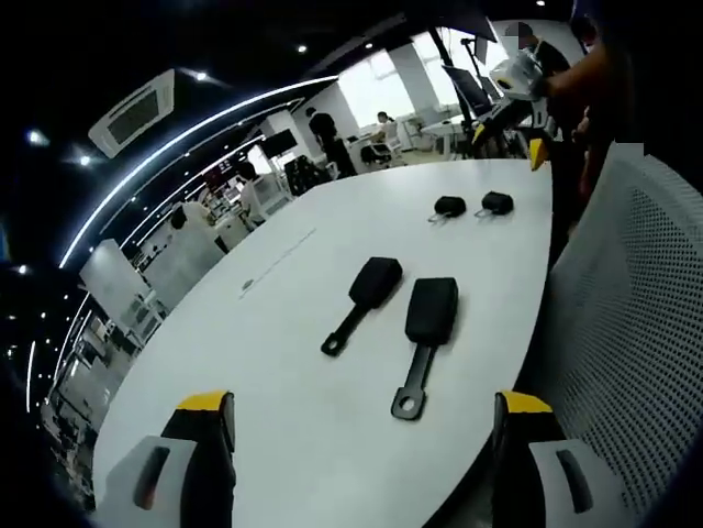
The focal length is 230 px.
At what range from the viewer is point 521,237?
0.839 ft

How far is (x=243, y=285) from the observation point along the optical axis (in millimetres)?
540

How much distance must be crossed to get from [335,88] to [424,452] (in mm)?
5784

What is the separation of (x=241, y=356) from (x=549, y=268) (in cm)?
46.2

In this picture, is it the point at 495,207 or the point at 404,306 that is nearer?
the point at 404,306

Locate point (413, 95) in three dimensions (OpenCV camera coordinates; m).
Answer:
(0.922, -3.268, 3.092)

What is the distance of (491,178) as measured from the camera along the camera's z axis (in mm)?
399

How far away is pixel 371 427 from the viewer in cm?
17.9

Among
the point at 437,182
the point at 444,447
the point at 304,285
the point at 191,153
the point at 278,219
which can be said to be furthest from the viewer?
the point at 191,153

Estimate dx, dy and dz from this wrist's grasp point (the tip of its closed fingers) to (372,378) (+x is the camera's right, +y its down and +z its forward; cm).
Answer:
(0.8, 4.0, 10.3)

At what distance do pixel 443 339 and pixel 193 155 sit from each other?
6678mm

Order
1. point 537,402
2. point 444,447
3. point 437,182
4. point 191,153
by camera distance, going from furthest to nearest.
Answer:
1. point 191,153
2. point 437,182
3. point 444,447
4. point 537,402

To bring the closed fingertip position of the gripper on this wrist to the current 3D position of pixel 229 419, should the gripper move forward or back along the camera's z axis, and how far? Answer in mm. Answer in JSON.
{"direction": "back", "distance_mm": 38}

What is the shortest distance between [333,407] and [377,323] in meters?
0.11

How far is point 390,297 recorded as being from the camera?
291mm

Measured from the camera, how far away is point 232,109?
3.15 m

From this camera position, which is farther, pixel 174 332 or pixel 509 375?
pixel 174 332

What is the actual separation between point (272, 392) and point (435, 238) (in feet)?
1.03

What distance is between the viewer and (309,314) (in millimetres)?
338

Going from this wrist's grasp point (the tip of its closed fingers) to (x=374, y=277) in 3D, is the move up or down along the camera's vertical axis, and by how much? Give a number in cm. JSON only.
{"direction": "up", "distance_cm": 6.1}

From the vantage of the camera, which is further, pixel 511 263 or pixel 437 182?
pixel 437 182

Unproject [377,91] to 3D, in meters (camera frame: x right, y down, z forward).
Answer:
(0.315, -3.733, 3.511)

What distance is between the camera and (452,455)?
131mm

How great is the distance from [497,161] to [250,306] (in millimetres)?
665

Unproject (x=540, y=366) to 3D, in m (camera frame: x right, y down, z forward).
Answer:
(0.155, 0.075, 0.147)

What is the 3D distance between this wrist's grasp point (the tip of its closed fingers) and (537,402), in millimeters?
88

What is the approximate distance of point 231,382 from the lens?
0.984 feet
